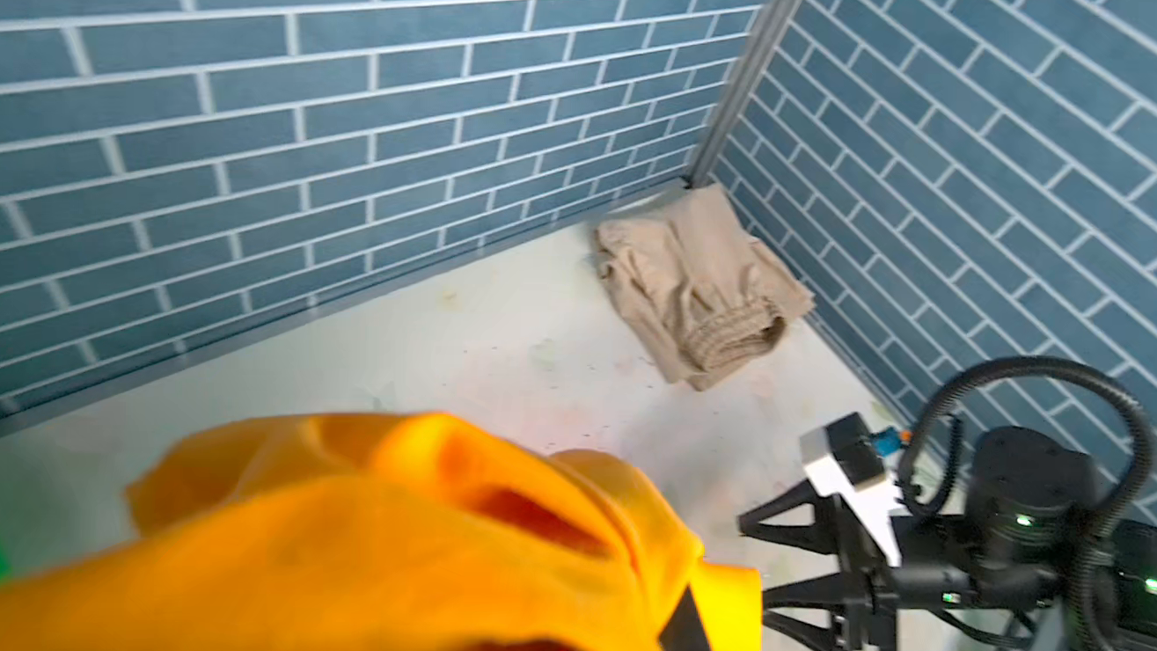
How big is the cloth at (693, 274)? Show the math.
True size ≈ 24.3 cm
Endpoints: (650, 214), (754, 357)
Size in the image = sqrt((754 - 650)^2 + (357 - 214)^2) = 177 px
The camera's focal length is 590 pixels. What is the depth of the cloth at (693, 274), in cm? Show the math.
Depth = focal length * true size / size in the image = 590 * 24.3 / 177 = 81.0 cm
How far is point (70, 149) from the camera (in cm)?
40.1
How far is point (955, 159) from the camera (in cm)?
74.5
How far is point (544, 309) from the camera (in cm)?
77.6
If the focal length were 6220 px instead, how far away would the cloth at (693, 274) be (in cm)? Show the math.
Depth = focal length * true size / size in the image = 6220 * 24.3 / 177 = 853.9 cm
